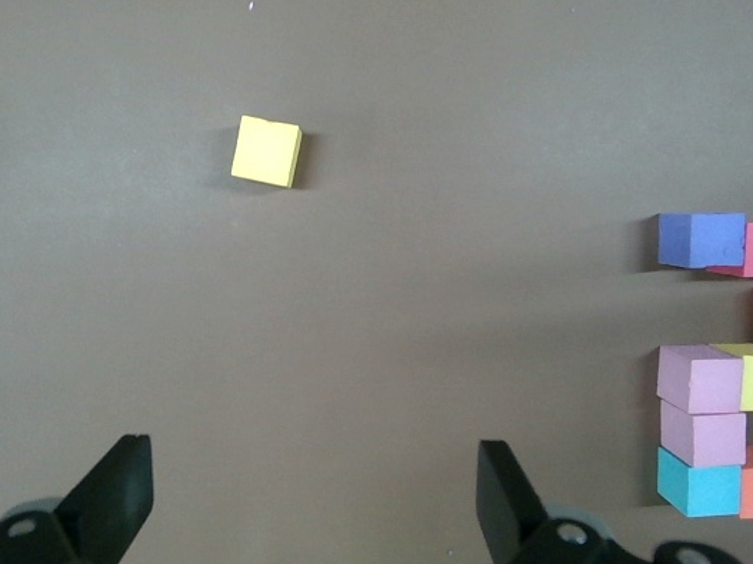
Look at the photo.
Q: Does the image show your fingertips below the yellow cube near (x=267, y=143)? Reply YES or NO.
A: YES.
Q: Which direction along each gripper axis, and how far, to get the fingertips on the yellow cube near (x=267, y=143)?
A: Left by 0.075 metres, up by 0.146 metres, forward by 0.417 metres.
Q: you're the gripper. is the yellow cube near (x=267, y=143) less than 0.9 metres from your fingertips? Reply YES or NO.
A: YES.
